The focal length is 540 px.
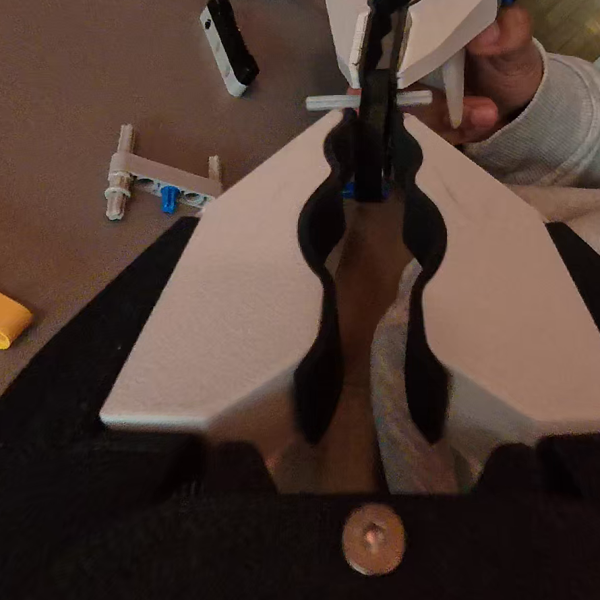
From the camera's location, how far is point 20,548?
0.213 ft

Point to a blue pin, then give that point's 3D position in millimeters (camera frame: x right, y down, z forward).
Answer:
[170,201], at (-41, -35, 185)

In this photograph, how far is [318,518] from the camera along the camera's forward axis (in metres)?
0.06

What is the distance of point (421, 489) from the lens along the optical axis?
0.593 ft

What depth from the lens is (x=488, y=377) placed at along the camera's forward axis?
0.07 metres

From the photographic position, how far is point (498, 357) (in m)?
0.07

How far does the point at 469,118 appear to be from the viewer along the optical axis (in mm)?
233

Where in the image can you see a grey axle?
[327, 102]

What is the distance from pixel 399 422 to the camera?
18.6cm
